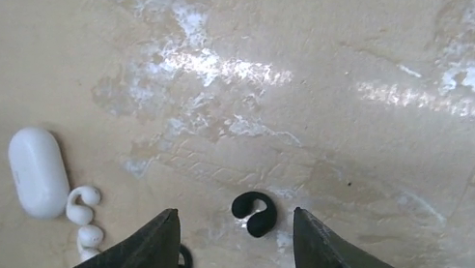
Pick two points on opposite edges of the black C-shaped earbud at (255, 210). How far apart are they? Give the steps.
True span ≈ 2.7 cm
Edges: (242, 194), (271, 230)
Span in pixels = √((271 - 242)² + (230 - 194)²) = 46 px
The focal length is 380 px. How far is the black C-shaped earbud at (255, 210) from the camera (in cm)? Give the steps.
Distance from the camera = focal length × true span / span in pixels = 380 × 2.7 / 46 = 22.3 cm
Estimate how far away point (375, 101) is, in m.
0.196
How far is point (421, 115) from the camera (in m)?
0.189
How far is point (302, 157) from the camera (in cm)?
21.2
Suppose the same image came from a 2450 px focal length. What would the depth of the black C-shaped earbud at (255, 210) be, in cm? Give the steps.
Distance from the camera = focal length × true span / span in pixels = 2450 × 2.7 / 46 = 143.8 cm
